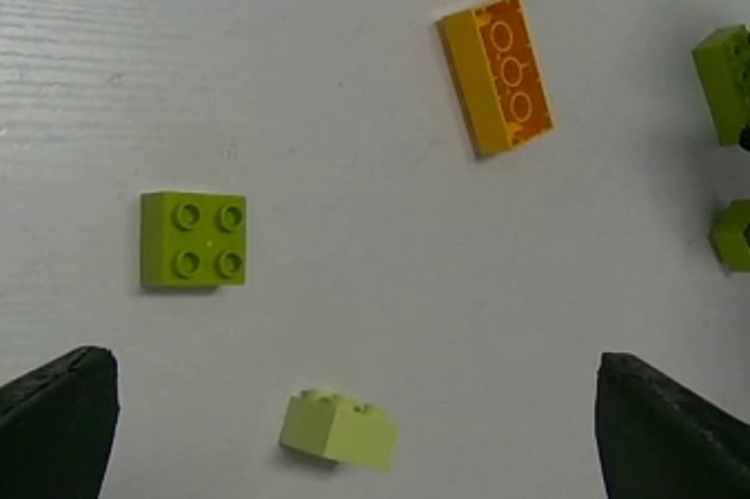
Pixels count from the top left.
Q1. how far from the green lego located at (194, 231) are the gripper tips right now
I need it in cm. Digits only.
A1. 16.1

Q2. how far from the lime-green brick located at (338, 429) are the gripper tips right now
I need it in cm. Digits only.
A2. 17.6

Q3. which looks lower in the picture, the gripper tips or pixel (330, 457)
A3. pixel (330, 457)

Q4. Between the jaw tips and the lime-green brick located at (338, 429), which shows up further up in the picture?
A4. the jaw tips

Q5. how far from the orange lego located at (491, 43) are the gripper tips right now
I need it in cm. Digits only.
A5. 26.0

